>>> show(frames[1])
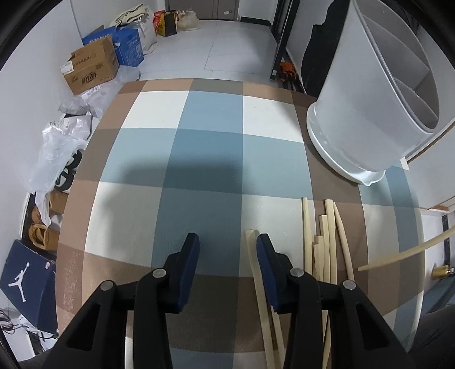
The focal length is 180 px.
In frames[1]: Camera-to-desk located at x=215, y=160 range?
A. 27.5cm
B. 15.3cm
B. 15.3cm
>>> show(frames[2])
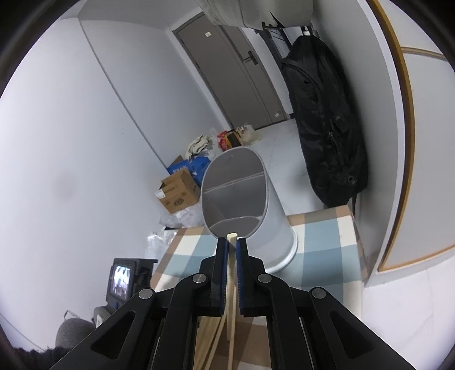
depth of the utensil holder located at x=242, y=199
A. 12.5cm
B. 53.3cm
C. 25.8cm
C. 25.8cm
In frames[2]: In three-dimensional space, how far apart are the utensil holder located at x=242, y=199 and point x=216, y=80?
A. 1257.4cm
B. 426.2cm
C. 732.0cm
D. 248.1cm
D. 248.1cm
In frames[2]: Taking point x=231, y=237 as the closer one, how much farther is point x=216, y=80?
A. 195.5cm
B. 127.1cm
A. 195.5cm
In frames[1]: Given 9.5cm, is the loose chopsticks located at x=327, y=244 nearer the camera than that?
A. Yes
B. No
B. No
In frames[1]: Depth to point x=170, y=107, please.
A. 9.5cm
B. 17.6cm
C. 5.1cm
B. 17.6cm
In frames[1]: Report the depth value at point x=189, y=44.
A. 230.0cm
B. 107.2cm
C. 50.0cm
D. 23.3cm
B. 107.2cm
